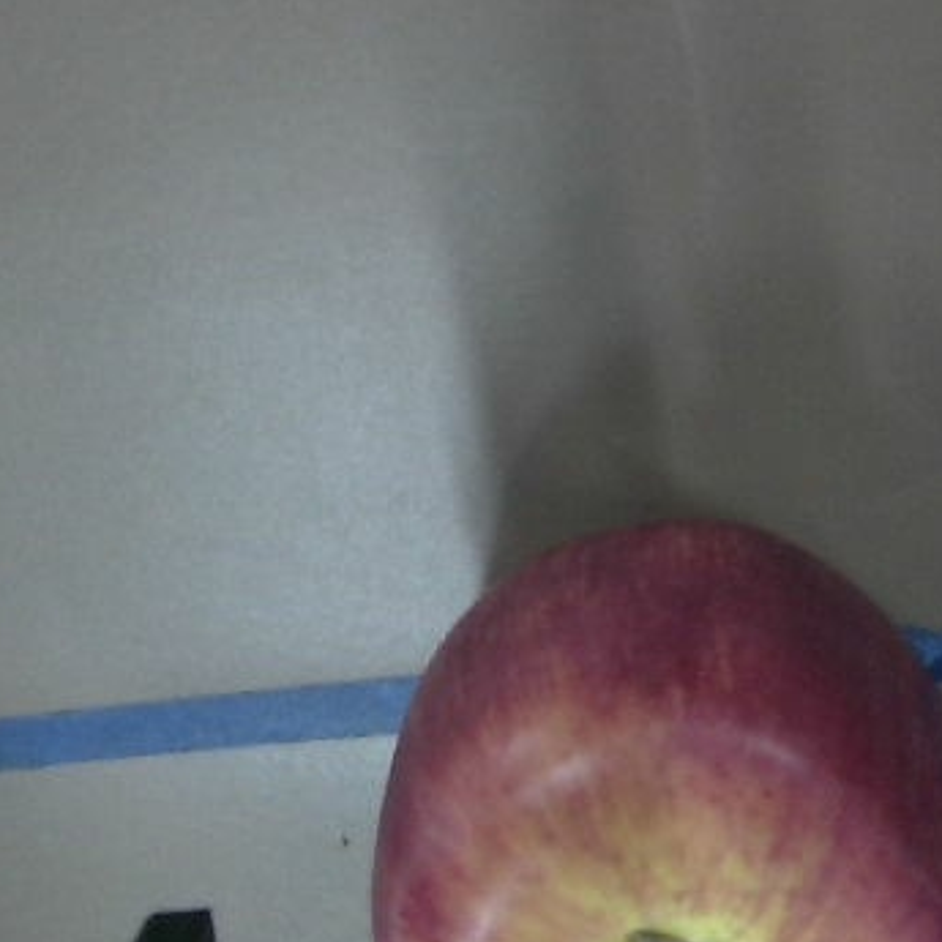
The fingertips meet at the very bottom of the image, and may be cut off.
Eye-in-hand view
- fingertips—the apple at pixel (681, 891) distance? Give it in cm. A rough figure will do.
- 4 cm
